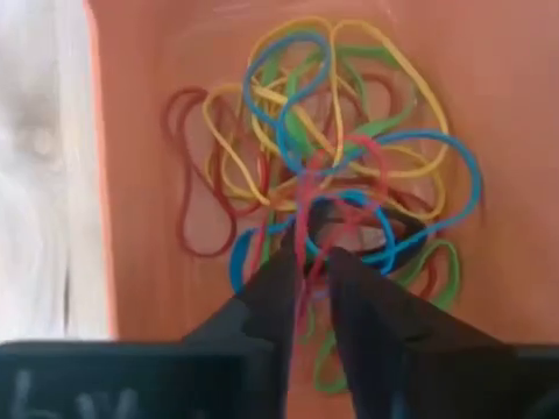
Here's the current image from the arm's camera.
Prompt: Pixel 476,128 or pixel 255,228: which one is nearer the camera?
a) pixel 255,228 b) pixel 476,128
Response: b)

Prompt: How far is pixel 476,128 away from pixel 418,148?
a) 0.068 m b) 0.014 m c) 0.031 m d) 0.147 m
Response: c)

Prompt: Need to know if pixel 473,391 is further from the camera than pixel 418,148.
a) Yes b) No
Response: b)

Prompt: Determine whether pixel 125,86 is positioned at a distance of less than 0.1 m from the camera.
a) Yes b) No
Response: b)

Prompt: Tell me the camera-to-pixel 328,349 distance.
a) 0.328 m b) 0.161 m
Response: b)

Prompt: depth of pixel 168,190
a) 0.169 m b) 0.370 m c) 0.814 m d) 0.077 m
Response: a)

